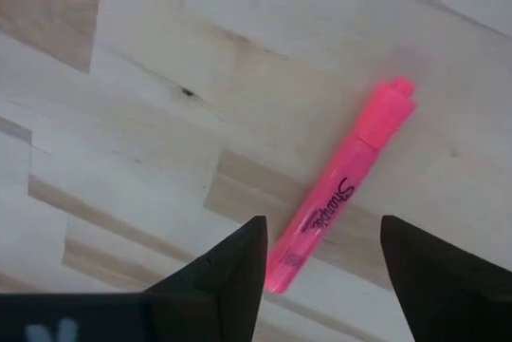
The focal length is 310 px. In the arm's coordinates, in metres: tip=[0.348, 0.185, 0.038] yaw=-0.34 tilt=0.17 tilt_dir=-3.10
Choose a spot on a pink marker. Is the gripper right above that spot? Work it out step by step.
Pink marker: at (337, 194)
Where the gripper would land: (329, 186)
Gap right in the image ≈ 0.004 m
Gap up in the image ≈ -0.004 m
Image right, in the arm's axes = (cos(yaw), sin(yaw)) = (cos(-0.34), sin(-0.34)) = (0.943, -0.333)
Image up, in the arm's axes = (-sin(yaw), cos(yaw)) = (0.333, 0.943)
Move = gap right × image right + gap up × image up = 0.004 × (0.943, -0.333) + (-0.004) × (0.333, 0.943) = (0.002, -0.005) m
Goal = tip + move = (0.348, 0.185) + (0.002, -0.005) = (0.350, 0.180) m
Distance to move = √(0.002² + (-0.005)²) = 0.005 m
Lined up (within 0.02 m)? 0.005 < 0.02, so yes
